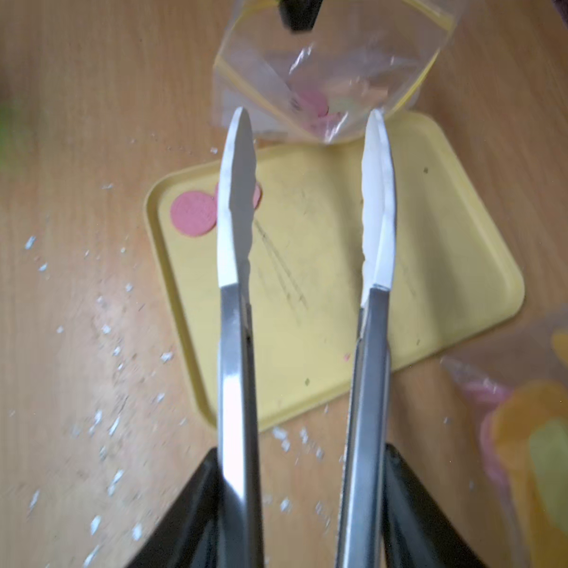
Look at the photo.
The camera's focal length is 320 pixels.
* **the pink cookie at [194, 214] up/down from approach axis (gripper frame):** 0.4 inches up
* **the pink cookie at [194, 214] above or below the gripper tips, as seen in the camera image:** above
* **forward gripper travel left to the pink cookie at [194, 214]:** 8.7 inches
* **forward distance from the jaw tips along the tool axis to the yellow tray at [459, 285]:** 8.1 inches
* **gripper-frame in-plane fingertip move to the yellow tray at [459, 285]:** 6.1 inches right / 1.9 inches down
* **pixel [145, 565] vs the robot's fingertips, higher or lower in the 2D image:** lower
